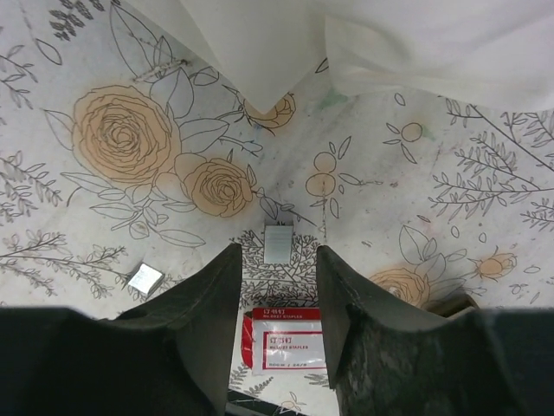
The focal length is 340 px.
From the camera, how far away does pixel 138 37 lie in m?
0.113

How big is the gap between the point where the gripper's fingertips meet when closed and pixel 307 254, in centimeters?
1.8

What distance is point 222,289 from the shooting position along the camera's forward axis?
9.7 cm

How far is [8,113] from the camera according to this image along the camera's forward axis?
0.123 meters

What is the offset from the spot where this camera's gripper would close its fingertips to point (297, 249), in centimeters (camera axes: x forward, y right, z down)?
(1.0, 0.9, -0.1)

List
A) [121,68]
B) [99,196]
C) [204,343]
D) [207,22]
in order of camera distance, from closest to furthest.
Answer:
[204,343] → [207,22] → [121,68] → [99,196]

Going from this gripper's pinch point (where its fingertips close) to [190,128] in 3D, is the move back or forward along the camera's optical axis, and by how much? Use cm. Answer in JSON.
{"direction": "back", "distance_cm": 2.0}

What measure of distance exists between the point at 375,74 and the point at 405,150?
2.24 inches

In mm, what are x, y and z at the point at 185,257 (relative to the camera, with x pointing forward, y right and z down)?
(158, -44, 21)

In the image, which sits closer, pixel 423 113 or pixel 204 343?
pixel 204 343

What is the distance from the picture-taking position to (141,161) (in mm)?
134

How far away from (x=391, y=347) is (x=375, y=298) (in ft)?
0.136

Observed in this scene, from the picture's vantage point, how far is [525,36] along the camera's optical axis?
0.084m

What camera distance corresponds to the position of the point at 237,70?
101 mm

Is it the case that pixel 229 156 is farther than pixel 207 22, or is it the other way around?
pixel 229 156

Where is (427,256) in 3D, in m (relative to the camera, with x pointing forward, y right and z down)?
(0.166, 0.072, 0.022)

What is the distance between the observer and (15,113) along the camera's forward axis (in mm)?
123

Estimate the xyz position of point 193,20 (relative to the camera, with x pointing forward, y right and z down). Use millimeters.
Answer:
(98, -25, -56)

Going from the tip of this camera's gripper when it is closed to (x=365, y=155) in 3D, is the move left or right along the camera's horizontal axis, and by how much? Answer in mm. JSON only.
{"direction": "right", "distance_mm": 36}

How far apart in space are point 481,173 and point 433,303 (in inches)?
2.97

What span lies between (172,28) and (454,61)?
8.0 cm

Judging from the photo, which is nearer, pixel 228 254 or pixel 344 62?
pixel 344 62

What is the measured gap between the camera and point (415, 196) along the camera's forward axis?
0.149m

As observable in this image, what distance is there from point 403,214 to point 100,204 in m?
0.132

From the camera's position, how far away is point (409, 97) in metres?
0.129

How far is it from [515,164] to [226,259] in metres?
0.129

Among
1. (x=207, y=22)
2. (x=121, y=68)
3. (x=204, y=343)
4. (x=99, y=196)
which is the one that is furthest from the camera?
(x=99, y=196)
